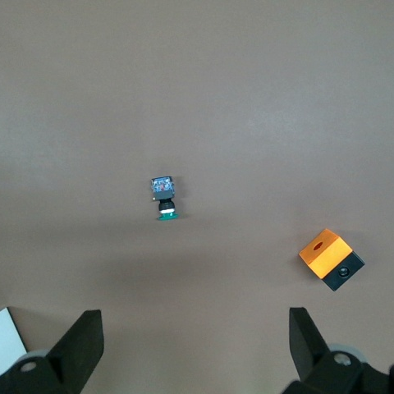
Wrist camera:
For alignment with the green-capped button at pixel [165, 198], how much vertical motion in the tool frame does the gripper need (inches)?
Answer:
0.5 up
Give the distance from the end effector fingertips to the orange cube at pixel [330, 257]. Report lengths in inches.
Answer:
16.5
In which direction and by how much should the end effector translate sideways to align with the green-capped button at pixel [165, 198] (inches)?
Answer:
3.1 to the left
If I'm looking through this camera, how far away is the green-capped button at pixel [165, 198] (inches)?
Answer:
22.6
